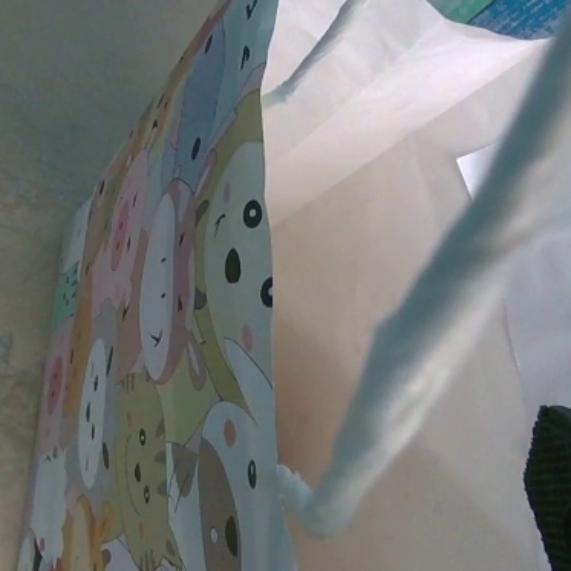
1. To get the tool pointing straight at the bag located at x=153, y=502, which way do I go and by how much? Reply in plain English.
Adjust 0.026 m left and 0.053 m down.
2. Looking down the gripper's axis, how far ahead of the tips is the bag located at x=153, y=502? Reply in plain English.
0.031 m or so.
